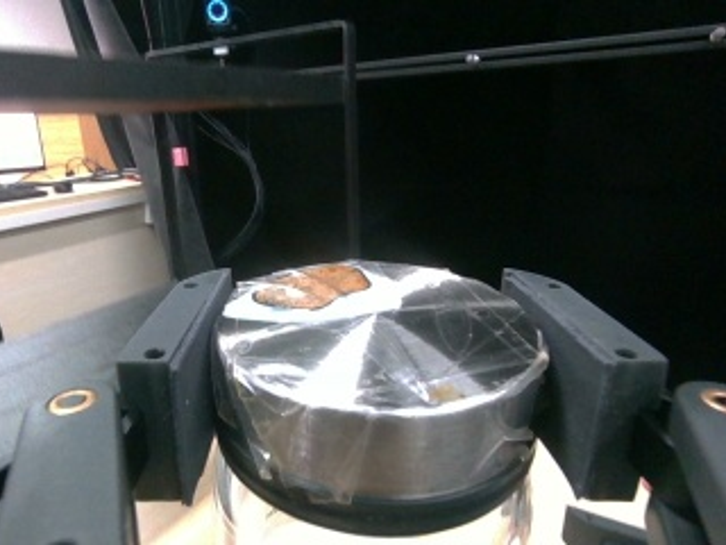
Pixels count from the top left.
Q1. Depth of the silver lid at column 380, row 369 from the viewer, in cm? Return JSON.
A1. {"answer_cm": 7.3}

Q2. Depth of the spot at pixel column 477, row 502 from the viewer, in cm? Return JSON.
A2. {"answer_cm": 7.2}

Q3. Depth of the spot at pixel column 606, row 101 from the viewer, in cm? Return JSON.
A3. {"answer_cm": 96.4}

